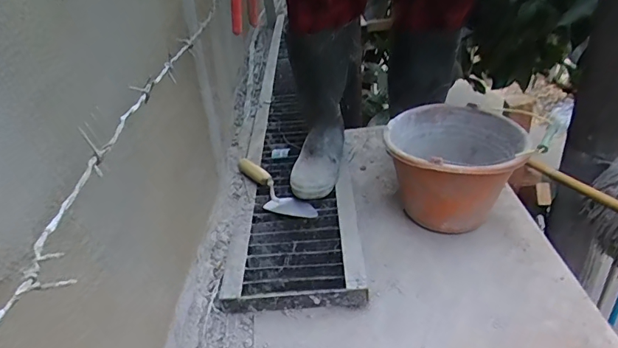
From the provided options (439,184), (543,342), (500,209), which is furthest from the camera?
(500,209)

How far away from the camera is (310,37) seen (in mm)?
965

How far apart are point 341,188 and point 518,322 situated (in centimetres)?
44.9

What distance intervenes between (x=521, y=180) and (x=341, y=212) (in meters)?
0.530

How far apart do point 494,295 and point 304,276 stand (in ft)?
1.161

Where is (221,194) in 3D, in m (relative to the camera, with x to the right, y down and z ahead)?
(-0.199, 0.046, 1.024)

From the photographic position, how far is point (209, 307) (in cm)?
80.5

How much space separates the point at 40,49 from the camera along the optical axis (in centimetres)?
35.7

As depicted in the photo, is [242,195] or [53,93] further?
[242,195]

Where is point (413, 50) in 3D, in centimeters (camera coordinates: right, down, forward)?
(24.3, -28.8, 104.8)

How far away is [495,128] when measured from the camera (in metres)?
0.969

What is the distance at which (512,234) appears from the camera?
3.089 feet

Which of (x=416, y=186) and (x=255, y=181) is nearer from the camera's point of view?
(x=416, y=186)

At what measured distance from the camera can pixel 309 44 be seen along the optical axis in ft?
3.207

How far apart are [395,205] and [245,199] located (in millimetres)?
351

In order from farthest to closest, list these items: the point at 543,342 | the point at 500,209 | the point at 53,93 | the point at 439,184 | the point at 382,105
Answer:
the point at 382,105 → the point at 500,209 → the point at 439,184 → the point at 543,342 → the point at 53,93

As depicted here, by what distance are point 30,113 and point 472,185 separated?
74.3 cm

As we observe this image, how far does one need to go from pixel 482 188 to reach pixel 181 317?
1.963 ft

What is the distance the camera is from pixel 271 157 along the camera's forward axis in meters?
1.216

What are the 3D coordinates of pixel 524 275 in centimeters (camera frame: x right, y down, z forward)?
(41.5, 19.5, 86.6)

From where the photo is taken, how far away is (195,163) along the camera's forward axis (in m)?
0.888

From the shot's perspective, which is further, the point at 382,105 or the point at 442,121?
the point at 382,105

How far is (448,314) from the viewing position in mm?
808
